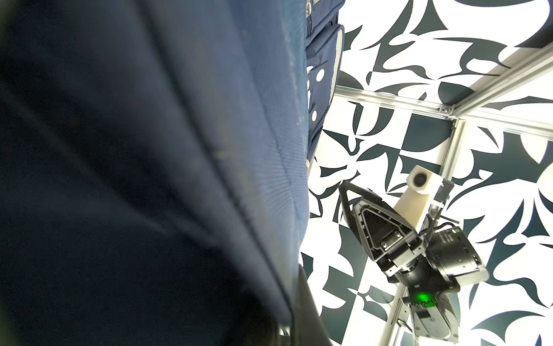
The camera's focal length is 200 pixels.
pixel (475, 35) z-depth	0.36 meters.
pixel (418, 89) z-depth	0.61 meters.
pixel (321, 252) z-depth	0.82 meters.
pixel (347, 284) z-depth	0.78 meters.
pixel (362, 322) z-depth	0.76 meters.
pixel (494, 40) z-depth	0.36 meters.
